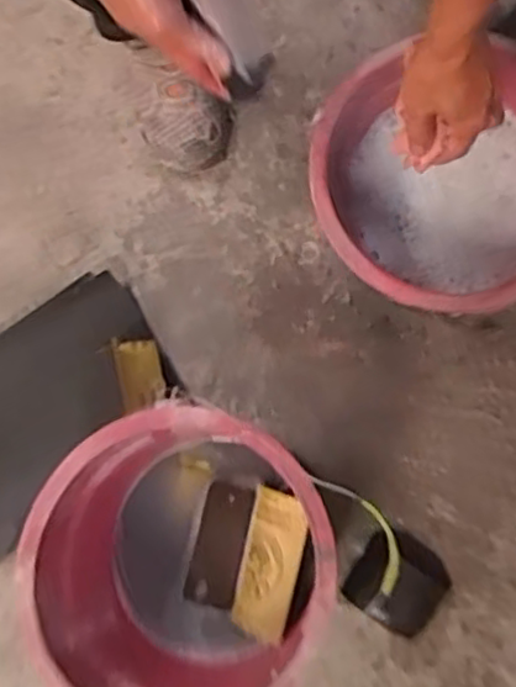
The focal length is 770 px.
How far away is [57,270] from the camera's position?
3.320ft

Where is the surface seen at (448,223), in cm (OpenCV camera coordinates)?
(20.2, -12.7, 78.8)

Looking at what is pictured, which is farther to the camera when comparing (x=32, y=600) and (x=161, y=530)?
(x=161, y=530)

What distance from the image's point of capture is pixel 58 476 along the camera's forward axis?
75.7cm

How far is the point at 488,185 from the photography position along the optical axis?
0.783m

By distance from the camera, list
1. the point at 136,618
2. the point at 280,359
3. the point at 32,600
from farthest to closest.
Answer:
the point at 280,359 > the point at 136,618 > the point at 32,600

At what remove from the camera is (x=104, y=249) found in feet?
3.242

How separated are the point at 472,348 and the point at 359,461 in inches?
7.27

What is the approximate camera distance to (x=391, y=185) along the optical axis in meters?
0.796

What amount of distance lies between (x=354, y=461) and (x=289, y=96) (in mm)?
459

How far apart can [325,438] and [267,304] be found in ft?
0.615

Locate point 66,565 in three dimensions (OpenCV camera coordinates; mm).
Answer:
(-177, 207, 818)

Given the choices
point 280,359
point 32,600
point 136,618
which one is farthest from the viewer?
point 280,359

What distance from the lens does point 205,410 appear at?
0.732 meters

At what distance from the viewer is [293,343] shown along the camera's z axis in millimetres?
956

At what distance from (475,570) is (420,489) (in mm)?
109

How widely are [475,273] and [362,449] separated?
24.5cm

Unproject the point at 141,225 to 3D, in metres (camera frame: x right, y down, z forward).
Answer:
(-0.141, -0.152, 0.989)

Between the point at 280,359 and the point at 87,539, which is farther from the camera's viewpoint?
the point at 280,359

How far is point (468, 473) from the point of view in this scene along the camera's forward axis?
89.4 centimetres

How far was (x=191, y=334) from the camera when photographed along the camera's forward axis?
3.168 ft

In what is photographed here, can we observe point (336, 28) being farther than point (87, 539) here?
Yes

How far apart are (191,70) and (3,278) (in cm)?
55.4
